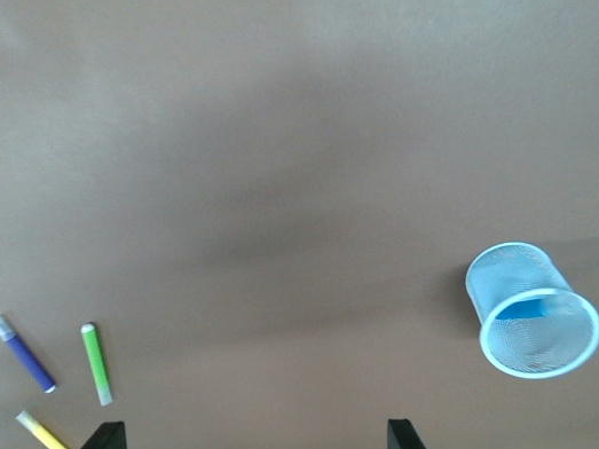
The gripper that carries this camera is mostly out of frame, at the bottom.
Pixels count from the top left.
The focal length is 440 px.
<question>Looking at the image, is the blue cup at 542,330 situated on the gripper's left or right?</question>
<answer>Right.</answer>
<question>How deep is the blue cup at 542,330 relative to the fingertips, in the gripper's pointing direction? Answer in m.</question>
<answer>0.249 metres.</answer>
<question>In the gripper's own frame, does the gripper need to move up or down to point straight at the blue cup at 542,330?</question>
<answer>Down.</answer>
